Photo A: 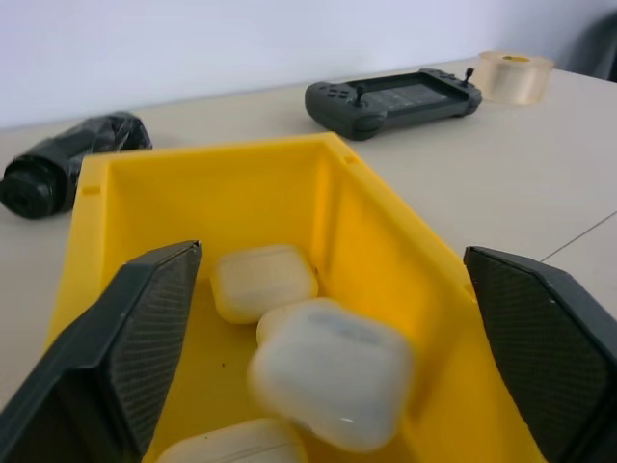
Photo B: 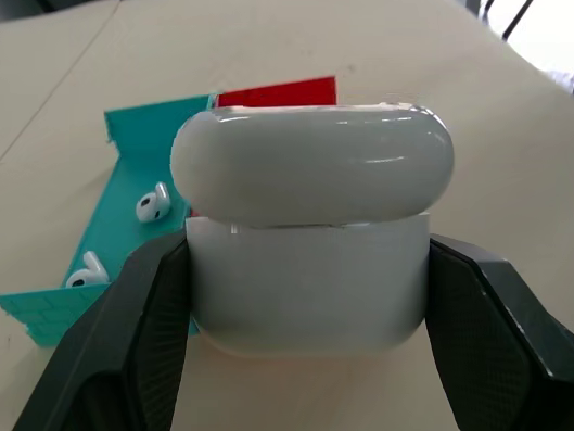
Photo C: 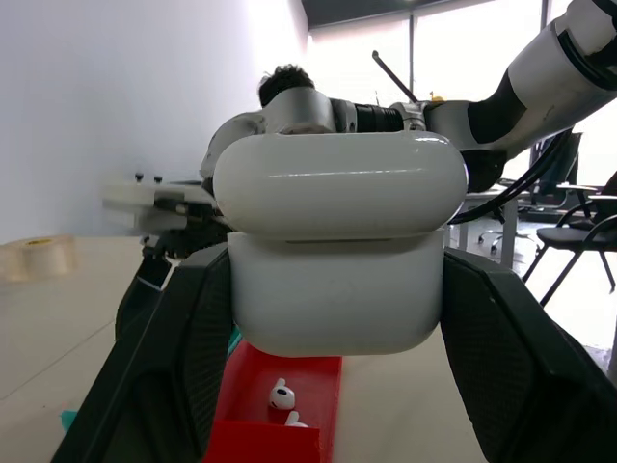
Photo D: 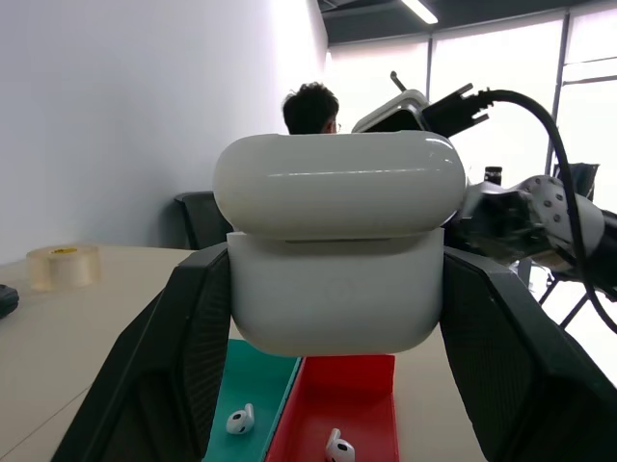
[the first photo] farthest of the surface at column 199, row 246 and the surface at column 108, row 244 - The surface at column 108, row 244.
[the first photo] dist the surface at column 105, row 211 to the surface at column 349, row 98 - 14.2 inches.
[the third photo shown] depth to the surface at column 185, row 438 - 2.6 inches.
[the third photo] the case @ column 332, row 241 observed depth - 3.4 inches.
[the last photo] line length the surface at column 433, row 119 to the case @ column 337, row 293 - 6.3 inches.
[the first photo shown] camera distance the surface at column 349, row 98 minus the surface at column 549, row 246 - 6.0 inches.
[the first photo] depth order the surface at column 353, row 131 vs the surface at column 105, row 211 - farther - The surface at column 353, row 131.
